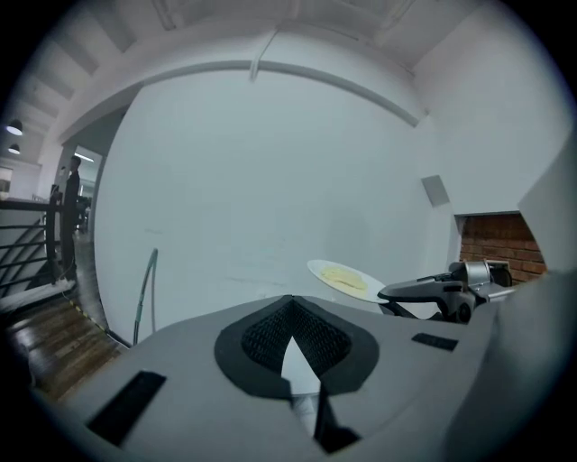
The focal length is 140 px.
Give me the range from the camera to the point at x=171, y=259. 0.51 meters
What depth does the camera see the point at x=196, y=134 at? 0.51 meters
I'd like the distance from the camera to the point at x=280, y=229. 0.57 meters
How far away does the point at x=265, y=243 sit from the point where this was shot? 0.56 meters
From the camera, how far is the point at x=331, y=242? 0.60 meters
